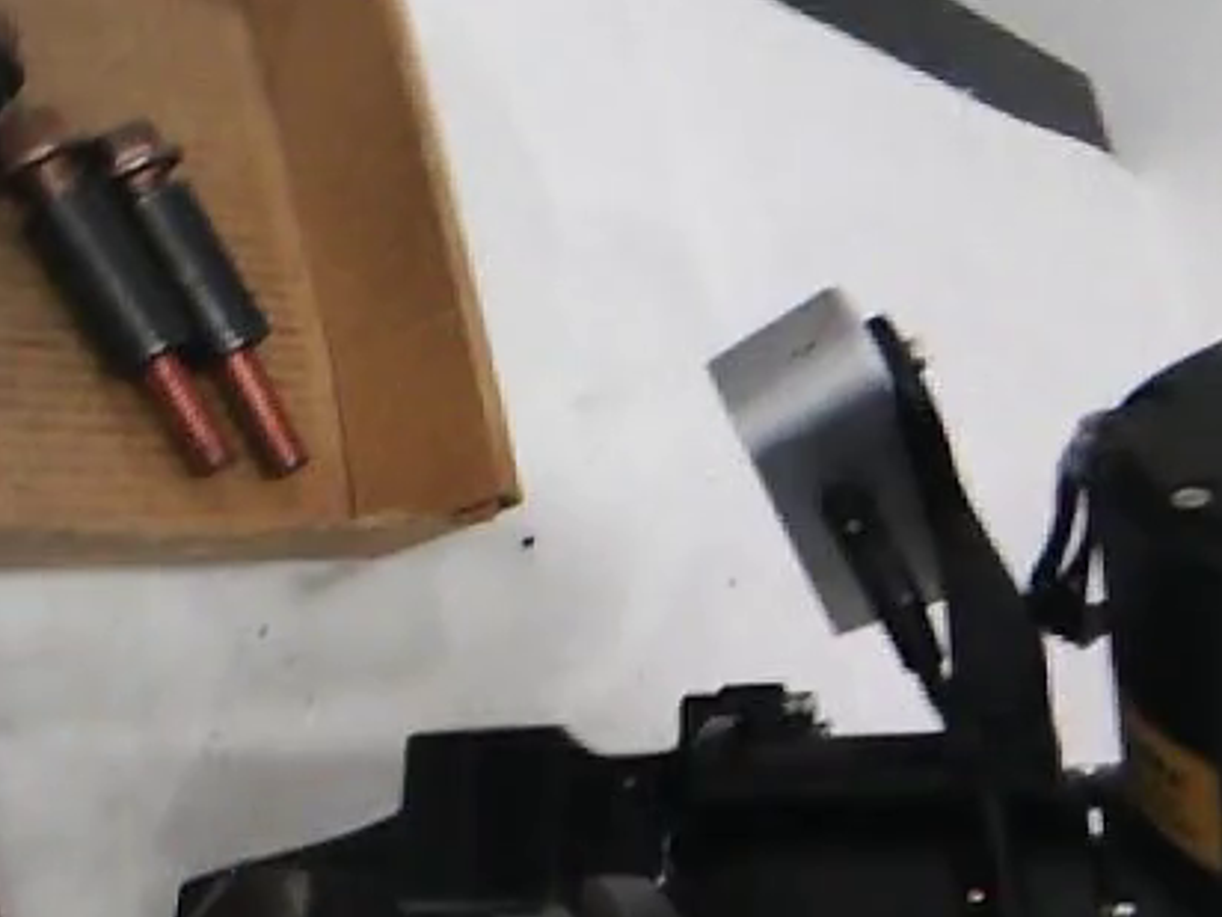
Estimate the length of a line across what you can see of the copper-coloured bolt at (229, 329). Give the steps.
Real size: about 7.3 cm
Edge pixels: (128, 126), (298, 466)
Apparent size = sqrt((298 - 128)^2 + (466 - 126)^2) = 380 px
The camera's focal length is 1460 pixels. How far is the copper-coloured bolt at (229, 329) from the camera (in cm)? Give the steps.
Depth = focal length * real size / apparent size = 1460 * 7.3 / 380 = 28.0 cm
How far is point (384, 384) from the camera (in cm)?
31.5
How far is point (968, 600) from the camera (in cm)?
21.2
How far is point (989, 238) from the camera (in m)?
0.595
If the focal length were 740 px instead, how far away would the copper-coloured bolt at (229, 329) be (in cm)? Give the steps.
Depth = focal length * real size / apparent size = 740 * 7.3 / 380 = 14.2 cm
